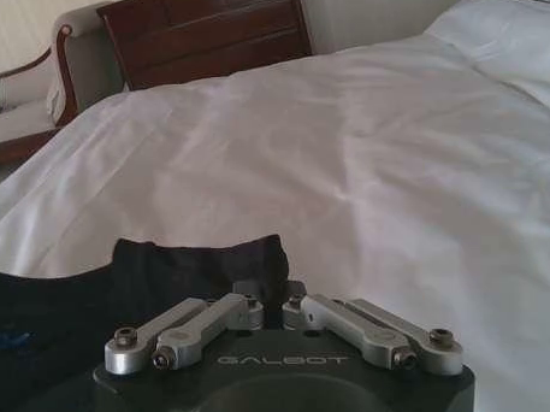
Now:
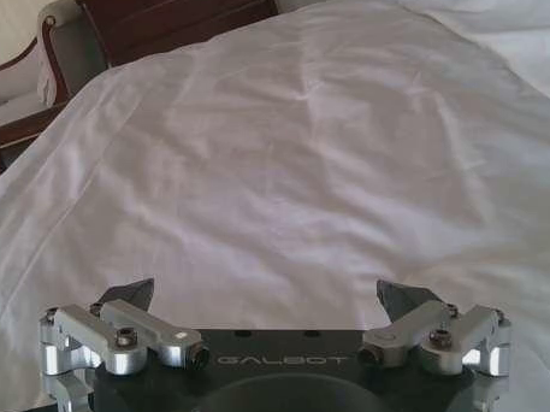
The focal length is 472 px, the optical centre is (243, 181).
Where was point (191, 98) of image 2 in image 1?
[194, 161]
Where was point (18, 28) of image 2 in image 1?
[37, 33]
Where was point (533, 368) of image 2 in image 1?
out of view
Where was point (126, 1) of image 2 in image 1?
[150, 17]
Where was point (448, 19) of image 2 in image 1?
out of view
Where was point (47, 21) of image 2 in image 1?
[63, 30]
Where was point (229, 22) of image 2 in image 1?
[256, 49]
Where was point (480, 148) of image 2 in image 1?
out of view
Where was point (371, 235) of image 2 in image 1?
out of view
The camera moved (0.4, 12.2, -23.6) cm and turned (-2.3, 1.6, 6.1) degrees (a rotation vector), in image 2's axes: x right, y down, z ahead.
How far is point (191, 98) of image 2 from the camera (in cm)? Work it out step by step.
In image 1: (194, 161)
Lens distortion: small
Without the rotation = (194, 161) rotated by (2.3, -1.6, -6.1) degrees = (178, 148)
Parallax in y = 148 - 98 = 50 px
Pixels from centre = 148 - 181 = -33 px
Depth = (focal length * move down - pixels from centre * move ahead) / parallax = (472 * 12.2 - (-33) * (-23.6)) / 50 = (5758.4 - 778.8) / 50 = 4979.6 / 50 = 99.6 cm
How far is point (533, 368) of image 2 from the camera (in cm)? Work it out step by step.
In image 1: out of view, so can't triangulate
Depth by eye ≈ 27.6 cm
